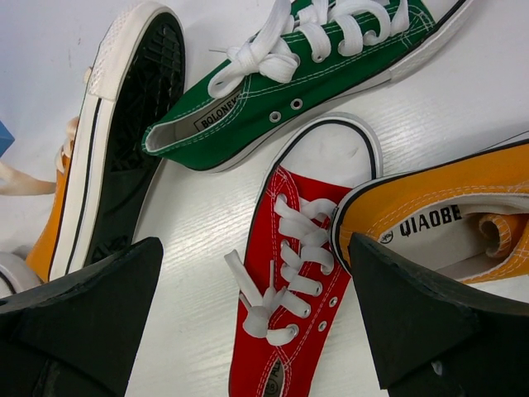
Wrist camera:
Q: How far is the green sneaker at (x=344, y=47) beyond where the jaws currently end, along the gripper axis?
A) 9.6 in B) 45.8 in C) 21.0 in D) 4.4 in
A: D
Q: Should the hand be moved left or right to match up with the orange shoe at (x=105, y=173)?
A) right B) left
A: B
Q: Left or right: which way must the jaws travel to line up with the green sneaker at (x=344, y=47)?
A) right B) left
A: A
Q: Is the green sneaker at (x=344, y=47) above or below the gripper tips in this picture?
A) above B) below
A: A
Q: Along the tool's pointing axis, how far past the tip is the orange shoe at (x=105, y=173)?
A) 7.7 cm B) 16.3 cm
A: A
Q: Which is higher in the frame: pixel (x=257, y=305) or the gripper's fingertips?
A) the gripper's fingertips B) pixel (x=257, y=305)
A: A
